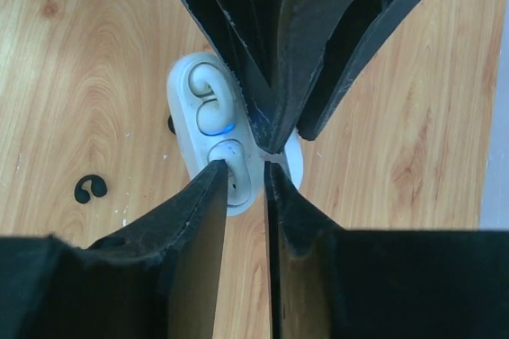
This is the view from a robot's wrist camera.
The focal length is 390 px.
> The gripper is over the white earbud near (208, 85) and must go to the black earbud near (99, 190). Which way across the image should it move, left or right?
A. right
B. left
B.
> Would a coin placed midway between the white earbud near (208, 85) and the black earbud near (99, 190) be on the left of the black earbud near (99, 190) in the photo?
A. yes
B. no
B.
